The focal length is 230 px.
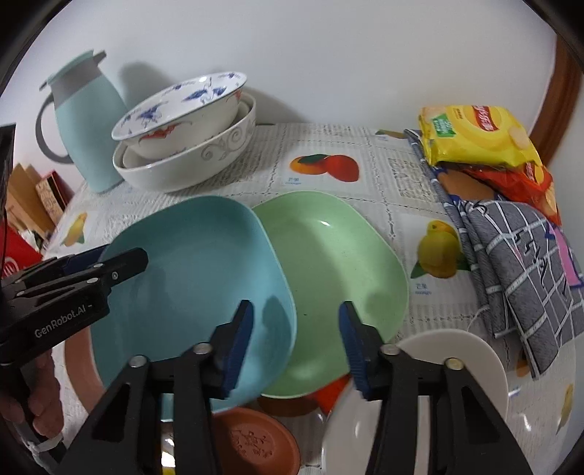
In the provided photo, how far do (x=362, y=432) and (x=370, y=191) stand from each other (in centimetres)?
22.7

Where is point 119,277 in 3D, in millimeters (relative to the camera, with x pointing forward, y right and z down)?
(113, -116, 18)

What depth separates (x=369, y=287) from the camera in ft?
0.573

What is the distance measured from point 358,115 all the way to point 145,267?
357mm

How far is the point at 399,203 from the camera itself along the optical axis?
22.1 centimetres

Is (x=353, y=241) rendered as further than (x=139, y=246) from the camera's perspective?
Yes

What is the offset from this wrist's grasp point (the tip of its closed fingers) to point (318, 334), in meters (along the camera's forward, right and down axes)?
(0.028, 0.015, 0.026)

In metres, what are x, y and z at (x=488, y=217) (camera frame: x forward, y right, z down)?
(0.154, 0.183, -0.030)

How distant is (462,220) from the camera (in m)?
0.193

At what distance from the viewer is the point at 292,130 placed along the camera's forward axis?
30.5cm

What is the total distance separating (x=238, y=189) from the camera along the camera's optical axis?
232 mm

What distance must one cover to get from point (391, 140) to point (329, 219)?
20.7 centimetres

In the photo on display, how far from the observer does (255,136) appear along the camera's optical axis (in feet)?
0.985

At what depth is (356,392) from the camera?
89mm

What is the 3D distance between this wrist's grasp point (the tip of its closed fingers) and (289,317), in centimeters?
2.2

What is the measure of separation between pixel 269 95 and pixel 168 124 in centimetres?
19.9

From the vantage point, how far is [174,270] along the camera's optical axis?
0.150 metres

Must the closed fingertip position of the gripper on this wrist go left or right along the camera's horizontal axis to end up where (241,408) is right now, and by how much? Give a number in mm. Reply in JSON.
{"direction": "left", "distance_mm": 34}

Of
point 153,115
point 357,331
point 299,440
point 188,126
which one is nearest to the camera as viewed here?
point 357,331

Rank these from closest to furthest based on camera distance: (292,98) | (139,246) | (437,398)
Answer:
(437,398), (139,246), (292,98)

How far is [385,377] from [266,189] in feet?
0.679

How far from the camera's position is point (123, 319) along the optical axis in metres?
0.123

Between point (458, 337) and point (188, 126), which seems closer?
point (458, 337)

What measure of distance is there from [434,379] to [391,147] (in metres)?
0.308

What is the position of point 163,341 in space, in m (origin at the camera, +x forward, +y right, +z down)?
(0.129, -0.093, 0.064)

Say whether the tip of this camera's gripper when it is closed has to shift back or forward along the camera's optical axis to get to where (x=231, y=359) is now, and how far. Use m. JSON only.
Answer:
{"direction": "back", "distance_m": 0.056}

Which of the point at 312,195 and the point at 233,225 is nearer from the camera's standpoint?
the point at 233,225
